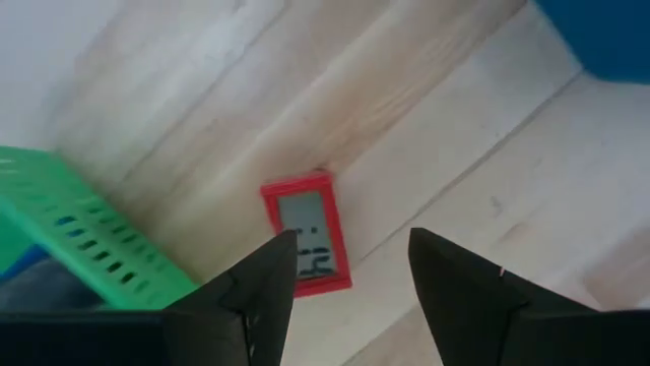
[request] How far away is the green tray at <55, 214> from the hand's fingertips? A rough figure will do.
[reply] Roughly 0.13 m
